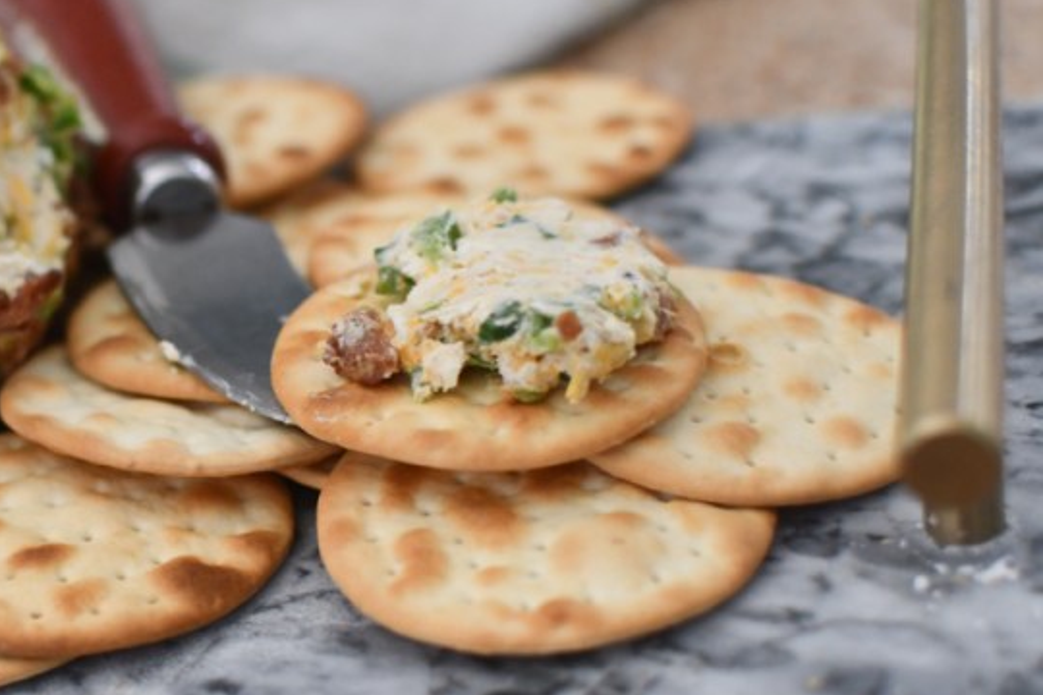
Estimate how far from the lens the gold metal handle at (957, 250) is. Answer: The gold metal handle at (957, 250) is at a depth of 36.4 centimeters.
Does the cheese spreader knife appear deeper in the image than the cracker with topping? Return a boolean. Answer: true
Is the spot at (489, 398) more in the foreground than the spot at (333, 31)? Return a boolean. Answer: true
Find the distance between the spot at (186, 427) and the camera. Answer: The camera sees the spot at (186, 427) at a depth of 41.5 centimeters.
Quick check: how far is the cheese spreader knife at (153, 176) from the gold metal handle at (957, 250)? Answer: Measured in 3D, the distance from the cheese spreader knife at (153, 176) to the gold metal handle at (957, 250) is 14.5 centimeters.
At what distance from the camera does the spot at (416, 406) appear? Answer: The distance between the camera and the spot at (416, 406) comes out to 39.3 centimeters.
